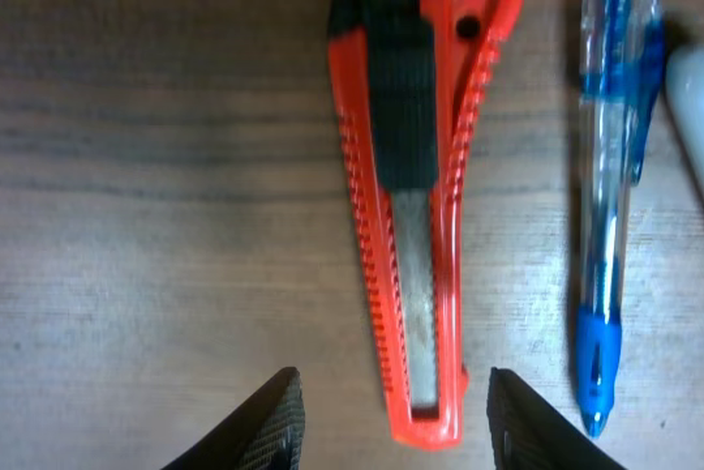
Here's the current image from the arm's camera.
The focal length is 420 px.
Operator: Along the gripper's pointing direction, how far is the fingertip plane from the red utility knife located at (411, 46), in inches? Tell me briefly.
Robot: Approximately 0.6 inches.
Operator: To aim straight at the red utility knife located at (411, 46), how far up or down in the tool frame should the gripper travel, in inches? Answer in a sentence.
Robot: Jog 2.8 inches up.
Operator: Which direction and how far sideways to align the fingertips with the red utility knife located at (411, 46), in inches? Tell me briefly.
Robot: Approximately 0.1 inches to the right.
